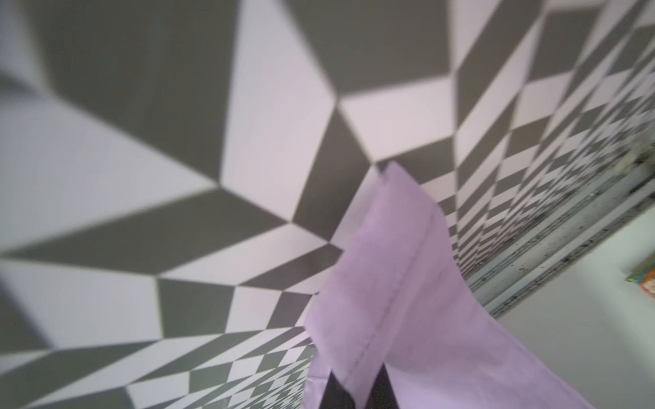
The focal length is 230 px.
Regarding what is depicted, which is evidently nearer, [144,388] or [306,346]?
[144,388]

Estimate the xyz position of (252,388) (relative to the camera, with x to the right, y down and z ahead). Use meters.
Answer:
(-0.062, 0.114, 0.161)

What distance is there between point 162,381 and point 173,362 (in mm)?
11

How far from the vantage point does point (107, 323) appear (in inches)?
2.39

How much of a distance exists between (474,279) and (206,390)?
35.6 centimetres

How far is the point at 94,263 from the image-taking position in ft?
0.152

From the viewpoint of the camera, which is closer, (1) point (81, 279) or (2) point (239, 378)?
(1) point (81, 279)

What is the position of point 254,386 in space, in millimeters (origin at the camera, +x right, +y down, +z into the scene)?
(-61, 114, 161)

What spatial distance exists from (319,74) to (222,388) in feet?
0.506

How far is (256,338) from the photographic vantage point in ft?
0.338

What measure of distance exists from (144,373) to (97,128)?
9.0cm

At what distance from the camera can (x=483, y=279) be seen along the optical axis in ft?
1.118

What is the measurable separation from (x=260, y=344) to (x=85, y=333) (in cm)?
6.5

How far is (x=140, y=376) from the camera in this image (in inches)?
3.27

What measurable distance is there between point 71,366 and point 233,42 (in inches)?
3.50

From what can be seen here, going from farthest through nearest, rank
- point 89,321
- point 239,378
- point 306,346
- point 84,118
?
point 306,346
point 239,378
point 89,321
point 84,118

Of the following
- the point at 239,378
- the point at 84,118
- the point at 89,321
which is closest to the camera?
the point at 84,118

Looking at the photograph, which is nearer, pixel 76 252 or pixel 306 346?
pixel 76 252

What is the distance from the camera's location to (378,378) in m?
0.076

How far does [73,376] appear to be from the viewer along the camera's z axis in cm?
6.4

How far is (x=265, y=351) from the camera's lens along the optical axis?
122mm

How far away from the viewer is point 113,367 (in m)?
0.073

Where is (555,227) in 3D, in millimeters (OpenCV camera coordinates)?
(295, 15, 315)
